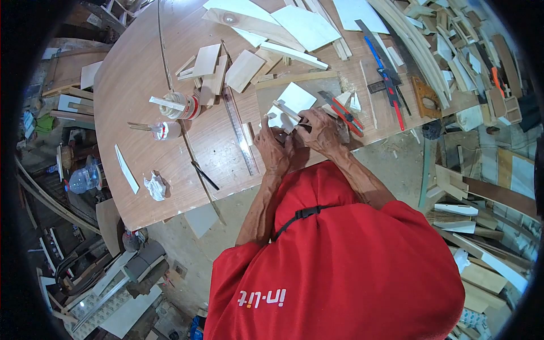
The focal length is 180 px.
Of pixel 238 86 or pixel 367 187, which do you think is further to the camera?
pixel 238 86

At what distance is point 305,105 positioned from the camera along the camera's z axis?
0.440m

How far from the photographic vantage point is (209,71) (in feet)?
1.456

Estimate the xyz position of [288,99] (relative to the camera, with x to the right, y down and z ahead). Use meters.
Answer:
(0.018, -0.210, 0.445)

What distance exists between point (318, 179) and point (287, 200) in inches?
3.89

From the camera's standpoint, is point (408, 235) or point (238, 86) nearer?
point (408, 235)

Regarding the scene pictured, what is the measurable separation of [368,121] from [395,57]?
248mm

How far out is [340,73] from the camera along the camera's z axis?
421 millimetres

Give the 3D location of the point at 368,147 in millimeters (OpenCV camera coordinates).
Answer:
(650, -210, 1178)

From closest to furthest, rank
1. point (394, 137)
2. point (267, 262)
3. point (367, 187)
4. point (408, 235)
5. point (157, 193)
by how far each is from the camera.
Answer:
point (408, 235)
point (267, 262)
point (367, 187)
point (157, 193)
point (394, 137)

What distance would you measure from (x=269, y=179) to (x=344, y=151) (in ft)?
0.638

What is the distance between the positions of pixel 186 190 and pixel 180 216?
130.6cm

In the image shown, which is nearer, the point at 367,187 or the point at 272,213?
the point at 367,187

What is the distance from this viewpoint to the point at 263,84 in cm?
44.3

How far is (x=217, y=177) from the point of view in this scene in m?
0.554

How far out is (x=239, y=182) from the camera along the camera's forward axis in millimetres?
547

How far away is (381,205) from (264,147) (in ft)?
0.992

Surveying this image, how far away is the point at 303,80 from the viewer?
0.431m

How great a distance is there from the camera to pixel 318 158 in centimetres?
50.3

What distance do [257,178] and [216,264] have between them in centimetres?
28.3

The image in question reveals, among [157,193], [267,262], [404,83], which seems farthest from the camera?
[157,193]

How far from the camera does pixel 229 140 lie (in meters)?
0.520

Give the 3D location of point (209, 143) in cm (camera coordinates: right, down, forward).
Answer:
(-23.6, -10.6, 53.0)
